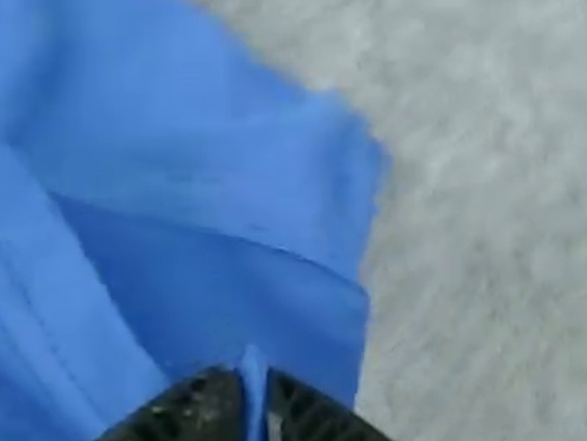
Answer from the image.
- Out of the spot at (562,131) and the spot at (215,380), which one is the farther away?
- That's the spot at (562,131).
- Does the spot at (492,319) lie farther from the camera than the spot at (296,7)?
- yes
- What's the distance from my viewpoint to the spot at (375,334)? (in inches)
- Depth: 12.4 inches.
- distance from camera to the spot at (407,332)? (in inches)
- Maybe 12.7 inches.
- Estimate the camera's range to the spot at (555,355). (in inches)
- Somewhere near 13.7 inches.
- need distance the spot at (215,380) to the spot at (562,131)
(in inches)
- Just about 10.1 inches.
